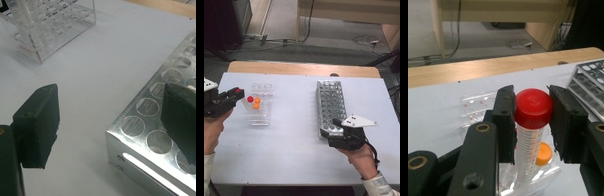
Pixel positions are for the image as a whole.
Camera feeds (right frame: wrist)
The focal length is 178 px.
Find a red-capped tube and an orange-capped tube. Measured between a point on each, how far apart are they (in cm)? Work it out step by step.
Red-capped tube: pixel (532, 122), depth ~ 9.7 cm
Orange-capped tube: pixel (543, 154), depth ~ 16.8 cm
Offset in the image plane ~ 4.4 cm
Depth offset = 16.8 - 9.7 = 7.1 cm
Total distance = sqrt(offset in the image plane**2 + depth offset**2) = sqrt(4.4**2 + 7.1**2) = 8.4 cm
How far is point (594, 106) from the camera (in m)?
0.39
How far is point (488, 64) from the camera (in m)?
0.51
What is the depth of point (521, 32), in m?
2.32
